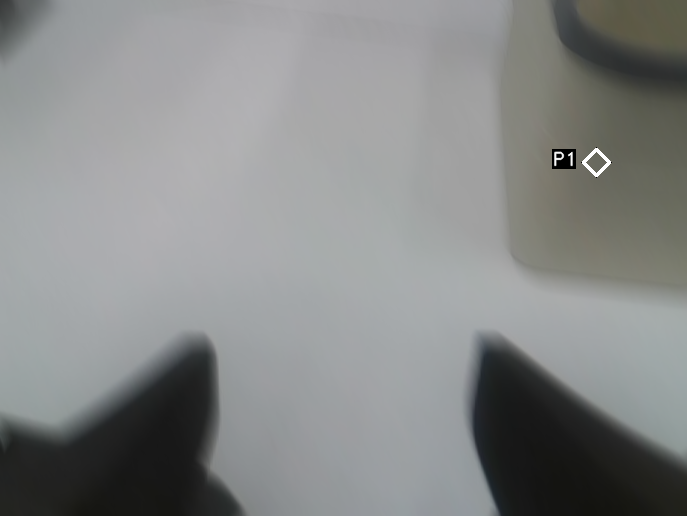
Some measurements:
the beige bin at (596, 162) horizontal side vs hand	Right
